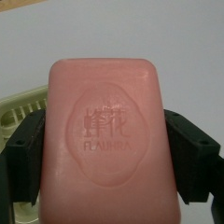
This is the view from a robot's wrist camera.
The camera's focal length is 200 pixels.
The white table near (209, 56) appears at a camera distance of 30.3 cm.
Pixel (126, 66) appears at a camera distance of 8.5 cm.
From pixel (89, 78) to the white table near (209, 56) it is 27.2 cm.
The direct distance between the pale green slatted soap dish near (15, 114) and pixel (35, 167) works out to 14.8 cm.
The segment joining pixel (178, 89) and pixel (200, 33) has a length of 12.5 cm.
